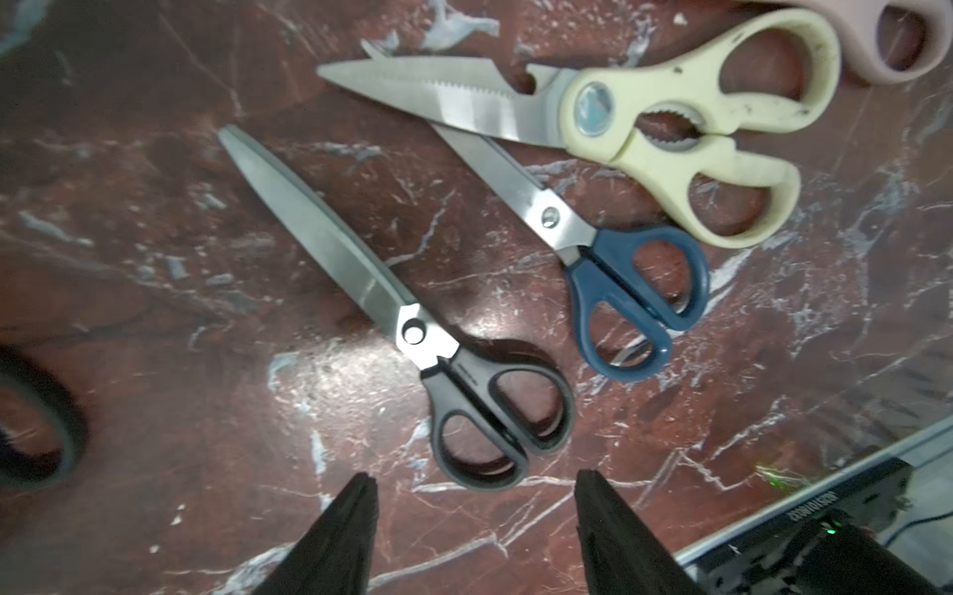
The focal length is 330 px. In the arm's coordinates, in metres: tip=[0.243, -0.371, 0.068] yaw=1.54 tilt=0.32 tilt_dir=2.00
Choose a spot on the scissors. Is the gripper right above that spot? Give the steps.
Scissors: pixel (461, 377)
Spot straight below the gripper: (445, 391)
Gap right in the image ≈ 0.007 m
Gap up in the image ≈ 0.005 m
Image right, in the arm's axes = (cos(yaw), sin(yaw)) = (cos(1.54), sin(1.54)) = (0.031, 1.000)
Image up, in the arm's axes = (-sin(yaw), cos(yaw)) = (-1.000, 0.031)
Move = gap right × image right + gap up × image up = 0.007 × (0.031, 1.000) + 0.005 × (-1.000, 0.031) = (-0.005, 0.007) m
Goal = tip + move = (0.243, -0.371) + (-0.005, 0.007) = (0.238, -0.364) m
Length of the move = √((-0.005)² + 0.007²) = 0.009 m
Lined up (within 0.02 m)? 0.009 < 0.02, so yes
